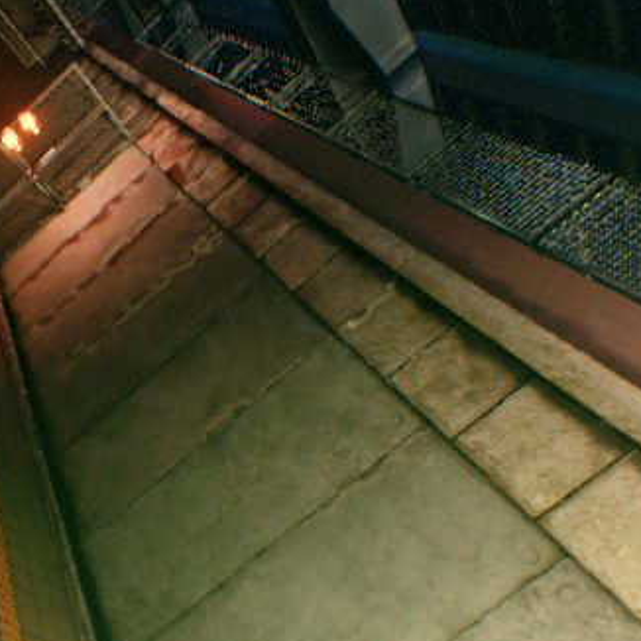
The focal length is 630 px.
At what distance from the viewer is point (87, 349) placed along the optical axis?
11196 millimetres

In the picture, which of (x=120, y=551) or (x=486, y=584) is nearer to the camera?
(x=486, y=584)

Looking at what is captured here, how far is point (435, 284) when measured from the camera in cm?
811

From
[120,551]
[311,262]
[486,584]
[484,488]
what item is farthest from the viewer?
[311,262]

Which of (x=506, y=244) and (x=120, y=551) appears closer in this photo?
(x=120, y=551)

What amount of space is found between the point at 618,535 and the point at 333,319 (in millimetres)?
4343

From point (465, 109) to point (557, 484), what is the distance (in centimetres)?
2222

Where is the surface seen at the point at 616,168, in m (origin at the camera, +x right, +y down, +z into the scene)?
(8.63, -4.26, 22.10)

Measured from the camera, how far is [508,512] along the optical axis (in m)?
6.10

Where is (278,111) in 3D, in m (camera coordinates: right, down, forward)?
(-1.00, -4.21, 14.13)

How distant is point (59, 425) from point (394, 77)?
67.8 feet

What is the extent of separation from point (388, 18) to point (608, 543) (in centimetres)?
2294

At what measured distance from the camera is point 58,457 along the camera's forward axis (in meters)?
9.61

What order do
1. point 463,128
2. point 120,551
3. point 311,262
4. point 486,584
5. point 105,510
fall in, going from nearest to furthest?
1. point 486,584
2. point 120,551
3. point 105,510
4. point 311,262
5. point 463,128

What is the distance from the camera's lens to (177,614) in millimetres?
6760

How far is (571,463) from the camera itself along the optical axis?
6.15 meters

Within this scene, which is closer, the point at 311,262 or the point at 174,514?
the point at 174,514

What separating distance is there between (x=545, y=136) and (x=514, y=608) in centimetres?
2097

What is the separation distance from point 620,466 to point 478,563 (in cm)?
147

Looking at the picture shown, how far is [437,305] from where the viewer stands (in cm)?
803

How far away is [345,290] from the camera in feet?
29.6

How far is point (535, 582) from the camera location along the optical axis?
5.56 m

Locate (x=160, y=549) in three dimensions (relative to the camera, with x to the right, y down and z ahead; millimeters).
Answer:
(-2029, 2930, 7484)
